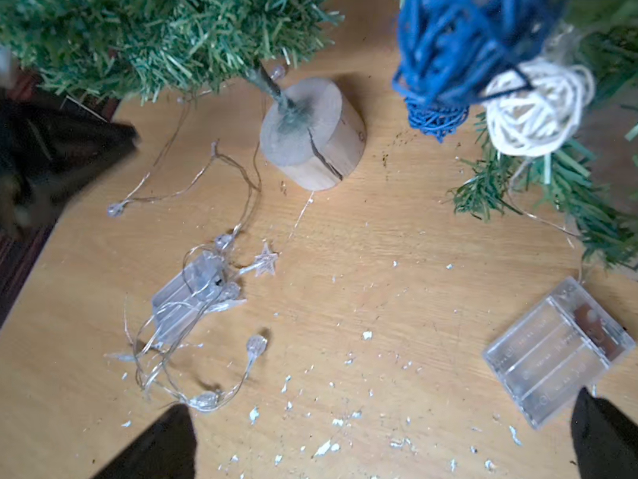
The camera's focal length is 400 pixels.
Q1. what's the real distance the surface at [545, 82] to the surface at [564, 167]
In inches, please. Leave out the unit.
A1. 2.7

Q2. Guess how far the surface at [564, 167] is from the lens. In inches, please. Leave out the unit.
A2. 5.9

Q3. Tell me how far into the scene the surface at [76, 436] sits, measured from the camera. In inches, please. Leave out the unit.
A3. 18.7

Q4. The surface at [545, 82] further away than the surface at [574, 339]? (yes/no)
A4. no

